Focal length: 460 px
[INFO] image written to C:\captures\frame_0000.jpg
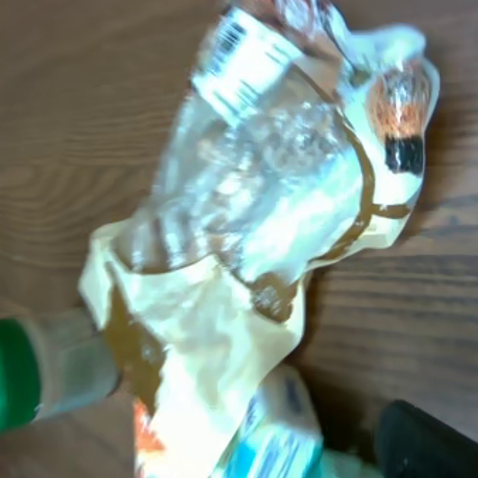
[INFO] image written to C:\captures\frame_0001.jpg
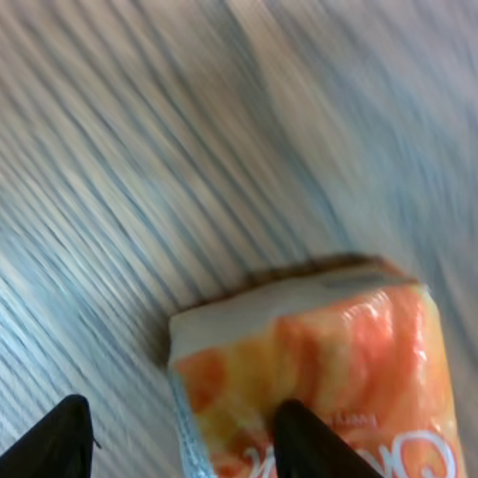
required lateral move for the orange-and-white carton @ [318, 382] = right
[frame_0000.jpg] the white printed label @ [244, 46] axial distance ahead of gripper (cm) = 14.4
